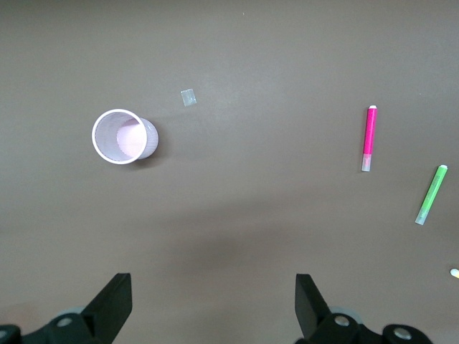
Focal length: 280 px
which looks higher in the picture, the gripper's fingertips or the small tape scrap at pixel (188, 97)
The small tape scrap at pixel (188, 97).
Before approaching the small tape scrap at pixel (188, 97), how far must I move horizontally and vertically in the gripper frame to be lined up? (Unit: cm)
Left 7.4 cm, then up 17.8 cm.
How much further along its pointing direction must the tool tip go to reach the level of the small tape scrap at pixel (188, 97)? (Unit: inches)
Approx. 15.3 in.
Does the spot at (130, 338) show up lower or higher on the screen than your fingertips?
Lower.
